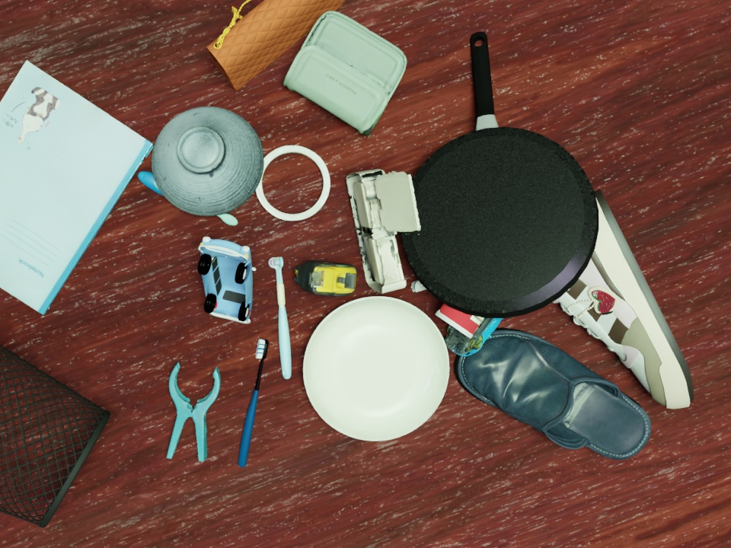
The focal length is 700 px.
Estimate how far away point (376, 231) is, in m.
0.771
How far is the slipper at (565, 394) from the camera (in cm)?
87.0
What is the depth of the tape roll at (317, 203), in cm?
86.6
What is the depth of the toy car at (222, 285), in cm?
81.6
